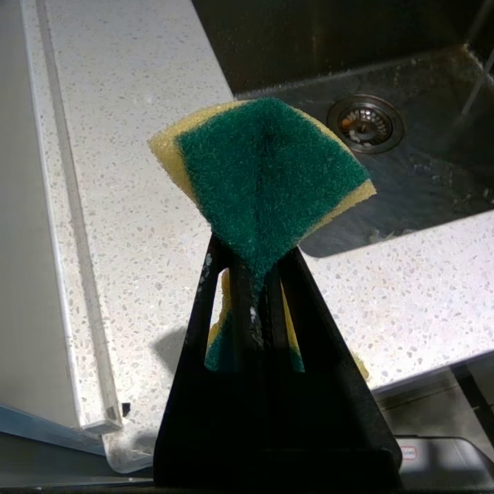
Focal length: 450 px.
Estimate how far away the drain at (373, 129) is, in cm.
73.0
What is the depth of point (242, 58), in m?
0.662
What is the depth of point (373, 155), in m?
0.669
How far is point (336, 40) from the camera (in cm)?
67.9
